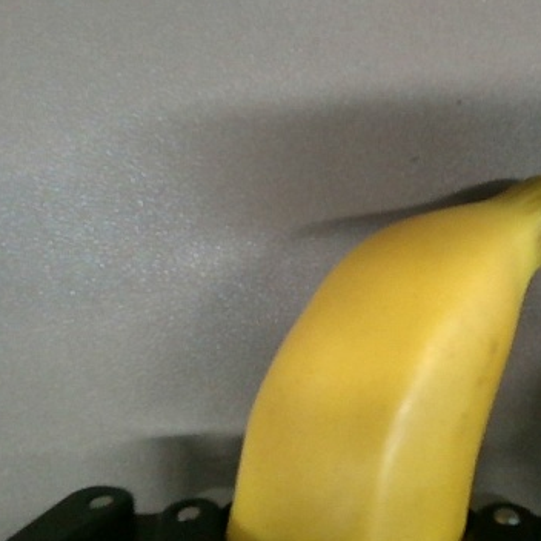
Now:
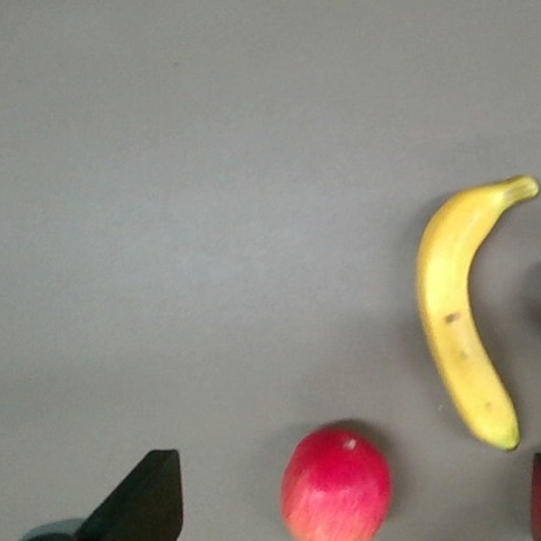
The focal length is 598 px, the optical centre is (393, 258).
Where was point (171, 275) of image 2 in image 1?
out of view
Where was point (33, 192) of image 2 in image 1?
out of view
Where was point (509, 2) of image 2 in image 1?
out of view
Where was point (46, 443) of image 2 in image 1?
out of view
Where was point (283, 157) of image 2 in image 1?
out of view
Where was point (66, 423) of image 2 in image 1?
out of view
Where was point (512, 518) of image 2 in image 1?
out of view
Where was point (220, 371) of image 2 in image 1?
out of view
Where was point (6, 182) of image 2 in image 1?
out of view
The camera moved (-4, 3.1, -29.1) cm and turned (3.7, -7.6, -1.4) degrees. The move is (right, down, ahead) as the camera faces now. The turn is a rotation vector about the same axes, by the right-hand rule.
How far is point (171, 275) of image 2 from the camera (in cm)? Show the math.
Same point in image 1: out of view, so can't triangulate
Depth: about 44.8 cm
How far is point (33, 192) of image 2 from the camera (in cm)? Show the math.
Same point in image 1: out of view, so can't triangulate
Depth: about 45.1 cm
